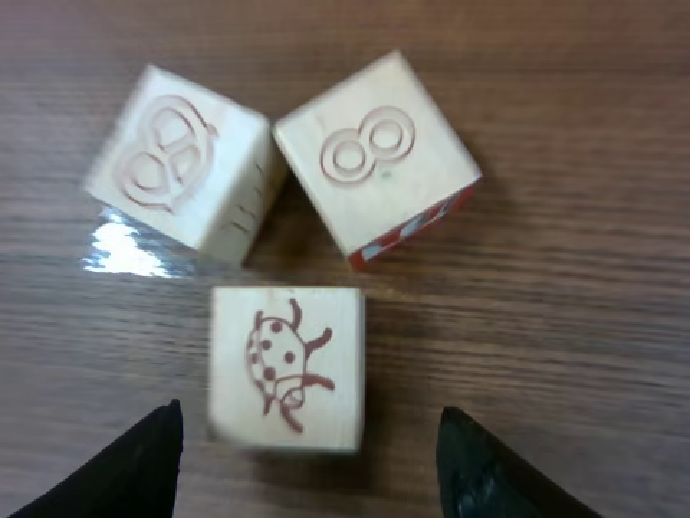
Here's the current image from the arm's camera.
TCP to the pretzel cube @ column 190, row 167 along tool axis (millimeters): 21
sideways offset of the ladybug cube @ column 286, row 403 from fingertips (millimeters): 4 to the left
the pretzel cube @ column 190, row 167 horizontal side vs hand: left
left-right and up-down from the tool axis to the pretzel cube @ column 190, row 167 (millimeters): 24 to the left, 49 up
